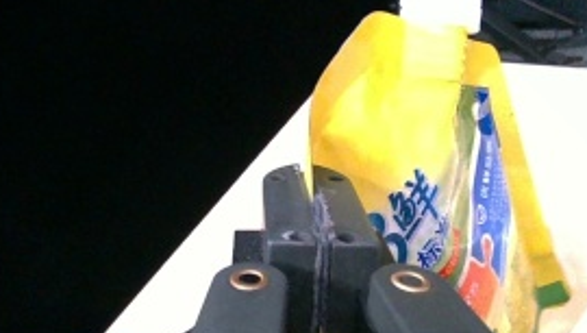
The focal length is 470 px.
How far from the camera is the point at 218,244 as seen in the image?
451 mm

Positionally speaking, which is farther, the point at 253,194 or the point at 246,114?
the point at 246,114

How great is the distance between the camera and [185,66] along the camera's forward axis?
3.437 feet

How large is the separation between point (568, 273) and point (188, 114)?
0.915 metres

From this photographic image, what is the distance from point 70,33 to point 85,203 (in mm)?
349

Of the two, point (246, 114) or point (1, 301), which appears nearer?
point (1, 301)

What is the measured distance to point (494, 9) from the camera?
1.543 metres

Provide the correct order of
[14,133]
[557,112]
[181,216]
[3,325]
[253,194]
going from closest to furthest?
[557,112] < [253,194] < [14,133] < [3,325] < [181,216]

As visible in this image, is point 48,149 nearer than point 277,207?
No

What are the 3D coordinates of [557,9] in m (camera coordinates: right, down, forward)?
(0.787, -0.470, 1.480)

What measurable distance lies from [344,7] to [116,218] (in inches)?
33.17

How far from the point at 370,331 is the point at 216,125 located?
43.31 inches

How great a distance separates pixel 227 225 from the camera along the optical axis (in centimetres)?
46.5

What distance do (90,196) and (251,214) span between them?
0.650m

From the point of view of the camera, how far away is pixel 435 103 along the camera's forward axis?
15.6 cm

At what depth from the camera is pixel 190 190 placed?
3.746 ft

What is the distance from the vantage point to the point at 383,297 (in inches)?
2.73

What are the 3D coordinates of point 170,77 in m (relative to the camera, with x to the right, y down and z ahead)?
(-0.274, -0.198, 1.030)

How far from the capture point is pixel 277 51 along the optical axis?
3.977 feet

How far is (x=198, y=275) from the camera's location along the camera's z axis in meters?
0.437

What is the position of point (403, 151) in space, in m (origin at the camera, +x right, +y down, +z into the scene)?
(0.034, -0.005, 0.152)

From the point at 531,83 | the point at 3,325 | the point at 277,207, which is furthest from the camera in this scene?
the point at 3,325

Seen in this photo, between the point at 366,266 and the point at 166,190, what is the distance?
1.062 metres
